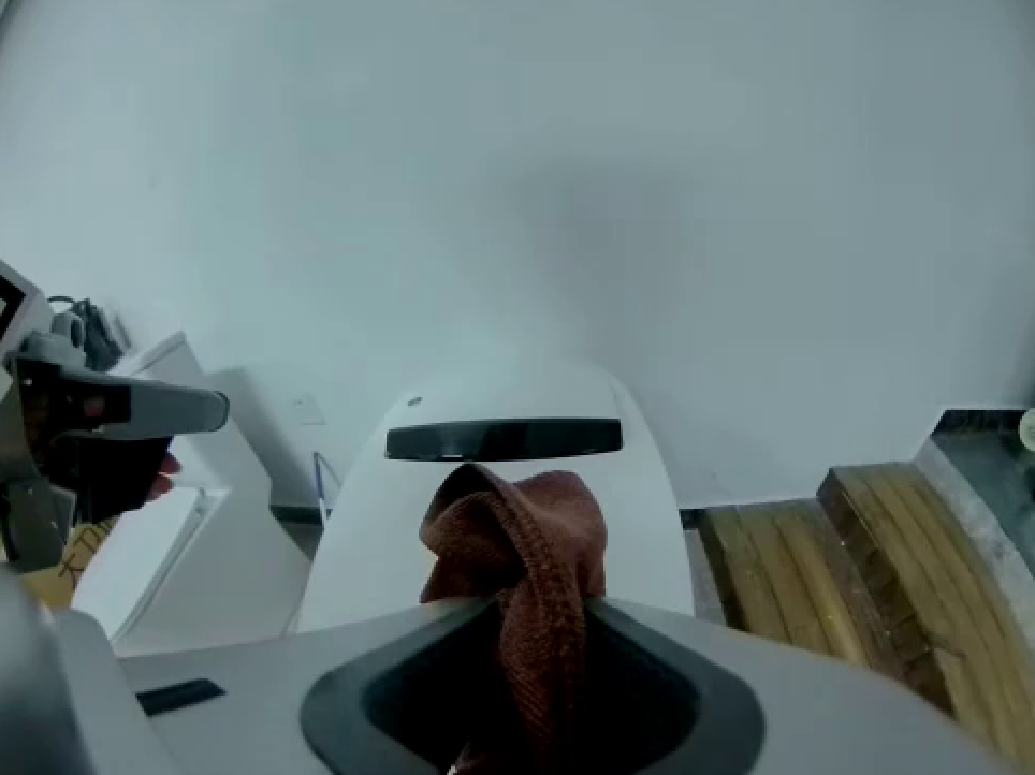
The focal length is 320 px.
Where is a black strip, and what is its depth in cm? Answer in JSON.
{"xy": [512, 439], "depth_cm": 37.1}
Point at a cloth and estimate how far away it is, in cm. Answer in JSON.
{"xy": [527, 546], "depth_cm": 9.8}
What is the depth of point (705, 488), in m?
0.715
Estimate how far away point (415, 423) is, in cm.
40.0
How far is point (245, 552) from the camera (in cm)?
57.2
